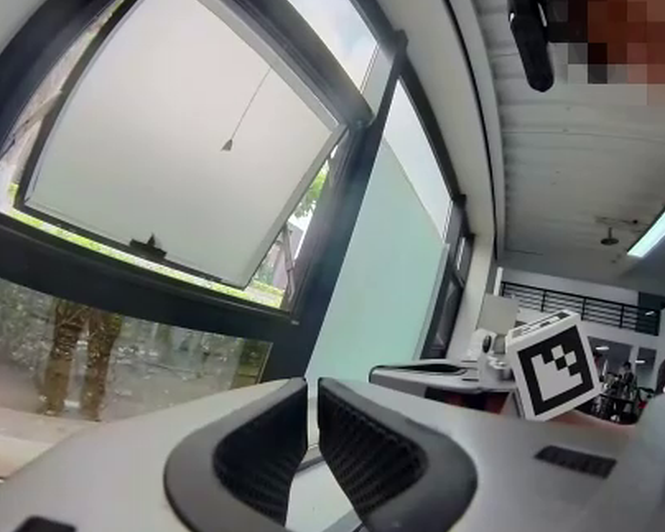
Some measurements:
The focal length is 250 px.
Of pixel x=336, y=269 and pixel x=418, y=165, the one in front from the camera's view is pixel x=336, y=269.
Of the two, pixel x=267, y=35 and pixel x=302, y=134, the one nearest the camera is pixel x=267, y=35.
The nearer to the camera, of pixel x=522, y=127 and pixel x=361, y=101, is pixel x=361, y=101.
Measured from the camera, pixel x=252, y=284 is 36.6 inches away.
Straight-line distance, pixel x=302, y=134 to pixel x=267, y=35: 14.1 inches.
